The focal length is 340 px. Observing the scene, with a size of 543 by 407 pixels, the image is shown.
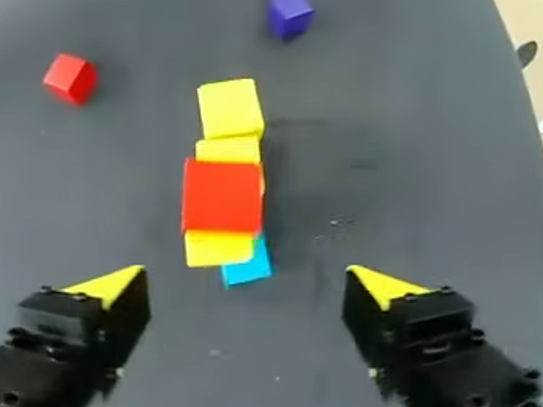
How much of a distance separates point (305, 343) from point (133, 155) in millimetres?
194

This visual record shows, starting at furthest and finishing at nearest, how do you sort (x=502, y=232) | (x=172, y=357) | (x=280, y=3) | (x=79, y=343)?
(x=502, y=232), (x=280, y=3), (x=172, y=357), (x=79, y=343)

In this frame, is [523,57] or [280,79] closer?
[280,79]

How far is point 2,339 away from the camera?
0.659 feet

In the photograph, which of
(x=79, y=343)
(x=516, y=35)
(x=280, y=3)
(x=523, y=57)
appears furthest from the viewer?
(x=516, y=35)

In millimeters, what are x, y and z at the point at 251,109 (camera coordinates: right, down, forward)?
(-10, -48, 165)

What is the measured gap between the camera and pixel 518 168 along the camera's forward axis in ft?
0.945

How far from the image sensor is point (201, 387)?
0.724 feet

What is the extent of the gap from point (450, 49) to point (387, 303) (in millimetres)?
334

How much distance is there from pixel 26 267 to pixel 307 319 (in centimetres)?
22.6

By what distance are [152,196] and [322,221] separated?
130 millimetres

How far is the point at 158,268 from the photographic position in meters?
0.232

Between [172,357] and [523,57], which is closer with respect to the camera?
[172,357]

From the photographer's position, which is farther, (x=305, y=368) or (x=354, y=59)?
(x=354, y=59)

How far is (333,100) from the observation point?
10.64 inches

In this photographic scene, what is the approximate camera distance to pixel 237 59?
26.5cm

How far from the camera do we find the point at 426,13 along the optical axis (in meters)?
0.305

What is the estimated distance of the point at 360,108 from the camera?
0.894 ft

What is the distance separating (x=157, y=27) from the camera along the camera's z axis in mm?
261

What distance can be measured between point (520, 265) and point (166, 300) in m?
0.333

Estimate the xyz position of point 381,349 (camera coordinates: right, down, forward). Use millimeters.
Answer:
(29, 39, 79)

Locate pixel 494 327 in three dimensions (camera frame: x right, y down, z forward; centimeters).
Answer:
(21.6, 13.0, 25.7)

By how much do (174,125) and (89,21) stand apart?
15.1 centimetres
